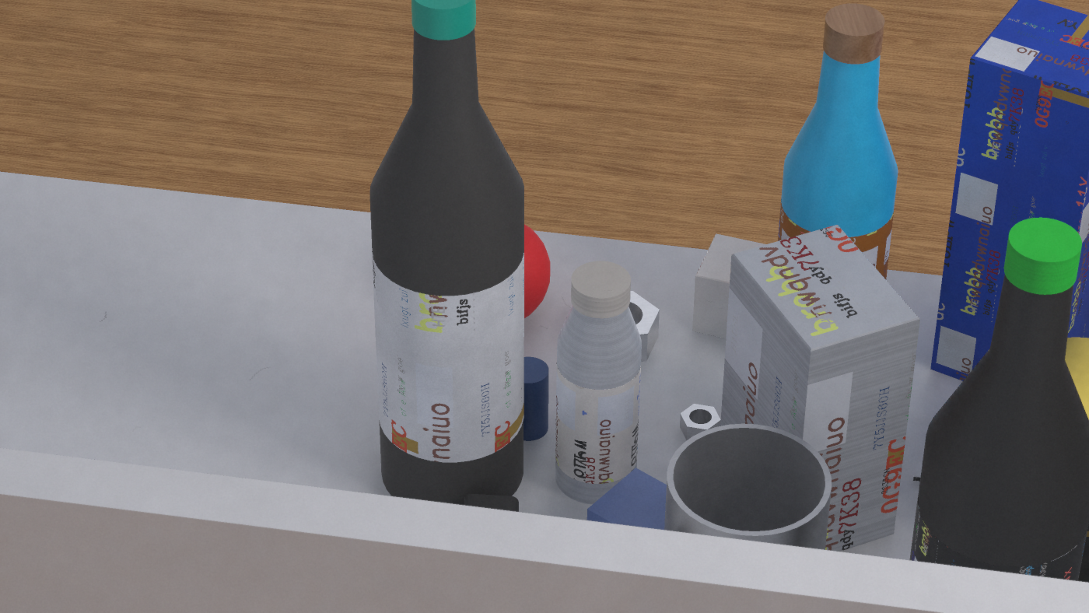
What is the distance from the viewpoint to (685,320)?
154.8 cm

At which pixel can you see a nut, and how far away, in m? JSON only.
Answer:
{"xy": [698, 417], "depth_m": 1.477}

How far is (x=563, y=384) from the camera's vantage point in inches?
54.69

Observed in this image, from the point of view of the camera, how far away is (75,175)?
273.6 centimetres

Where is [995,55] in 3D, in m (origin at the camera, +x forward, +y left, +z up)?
(1.384, -0.230, 0.128)

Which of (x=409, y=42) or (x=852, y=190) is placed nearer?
(x=852, y=190)

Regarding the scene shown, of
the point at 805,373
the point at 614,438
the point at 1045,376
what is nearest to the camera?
the point at 1045,376

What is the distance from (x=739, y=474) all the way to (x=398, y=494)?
0.644ft

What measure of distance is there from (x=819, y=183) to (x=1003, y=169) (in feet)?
0.317

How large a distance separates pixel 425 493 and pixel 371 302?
181 mm

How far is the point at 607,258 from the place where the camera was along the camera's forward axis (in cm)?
159.2

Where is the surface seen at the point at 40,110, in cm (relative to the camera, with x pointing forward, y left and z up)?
(282.3, 52.4, 20.4)

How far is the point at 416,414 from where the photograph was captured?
137.9cm

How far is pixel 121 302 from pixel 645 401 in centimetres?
30.9

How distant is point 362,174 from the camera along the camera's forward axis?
8.991 feet

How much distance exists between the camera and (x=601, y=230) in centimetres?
267.2

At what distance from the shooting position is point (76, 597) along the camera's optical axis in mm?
849

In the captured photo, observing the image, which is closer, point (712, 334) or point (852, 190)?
point (852, 190)
